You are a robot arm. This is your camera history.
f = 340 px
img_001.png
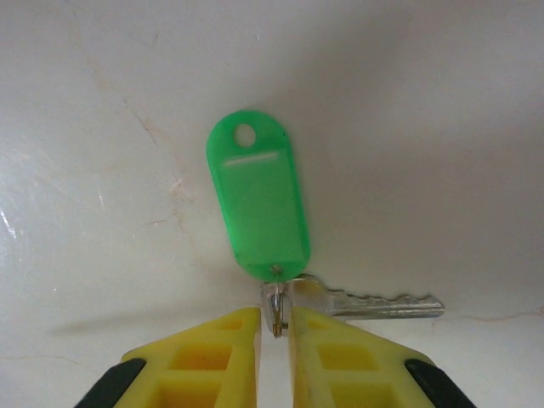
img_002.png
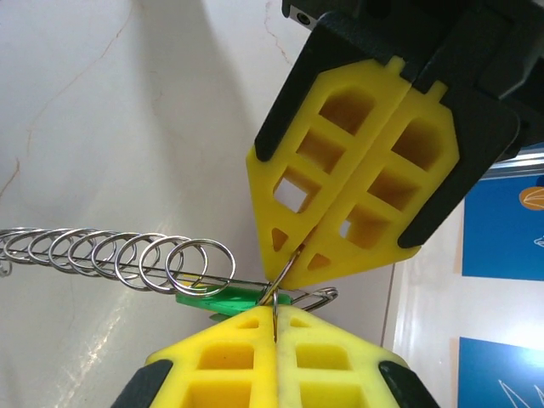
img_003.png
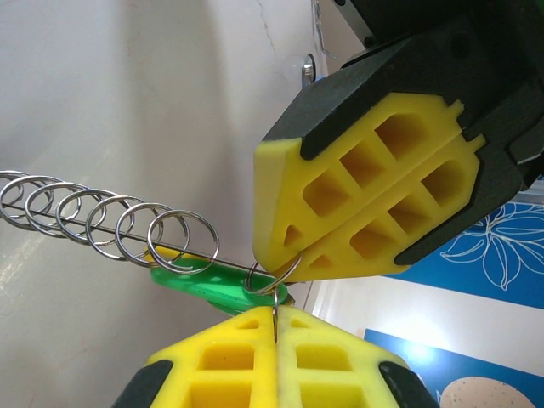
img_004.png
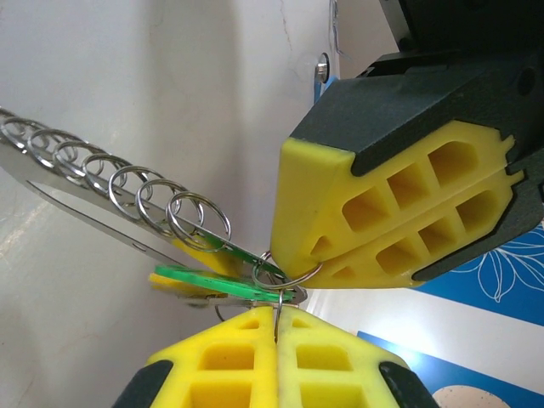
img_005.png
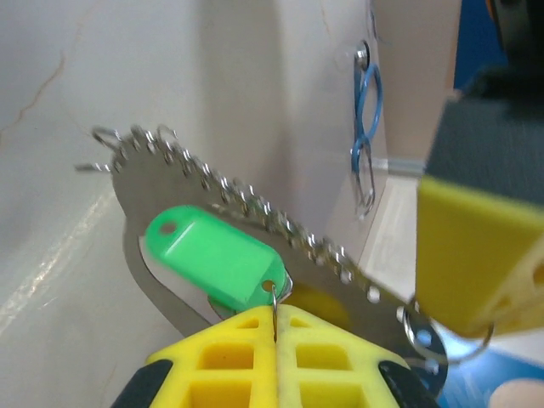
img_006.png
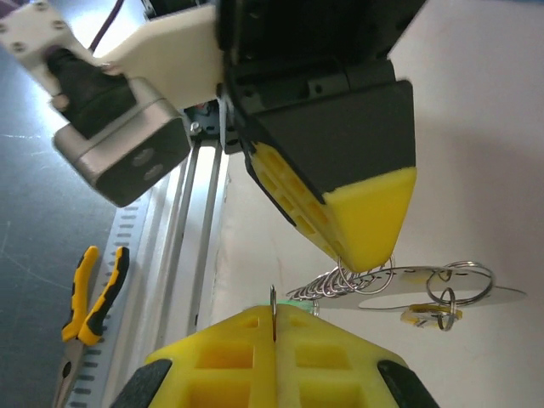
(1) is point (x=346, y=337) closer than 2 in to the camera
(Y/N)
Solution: N
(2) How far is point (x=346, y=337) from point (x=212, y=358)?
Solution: 1.2 in
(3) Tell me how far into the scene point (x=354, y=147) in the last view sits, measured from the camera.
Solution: 4.3 in
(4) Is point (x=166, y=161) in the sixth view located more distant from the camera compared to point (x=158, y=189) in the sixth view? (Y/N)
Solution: N
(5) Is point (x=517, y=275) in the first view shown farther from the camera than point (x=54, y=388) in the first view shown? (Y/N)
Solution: N
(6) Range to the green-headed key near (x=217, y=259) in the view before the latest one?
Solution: 4.2 in
